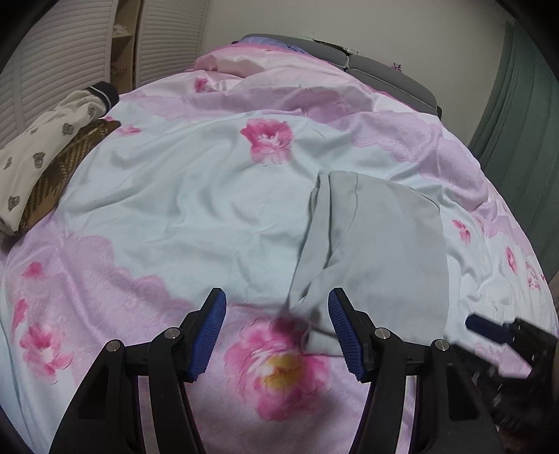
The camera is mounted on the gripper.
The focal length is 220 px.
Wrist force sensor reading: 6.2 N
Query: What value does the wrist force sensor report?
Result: The wrist force sensor reports 6.2 N.
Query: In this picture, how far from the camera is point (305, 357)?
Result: 13.9 centimetres
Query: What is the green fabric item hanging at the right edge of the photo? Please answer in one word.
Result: Curtain
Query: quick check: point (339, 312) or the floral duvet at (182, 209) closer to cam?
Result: Point (339, 312)
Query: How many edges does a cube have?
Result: A cube has twelve edges.
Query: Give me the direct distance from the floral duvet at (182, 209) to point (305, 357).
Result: 16.2 centimetres
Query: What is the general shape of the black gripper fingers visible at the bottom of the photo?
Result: Long and narrow
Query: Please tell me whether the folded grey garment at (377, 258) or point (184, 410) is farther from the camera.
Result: The folded grey garment at (377, 258)
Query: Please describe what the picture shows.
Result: The picture shows a piece of grey fabric lying on a bed covered with pink and white floral bedding, with black gripper fingers in the foreground.
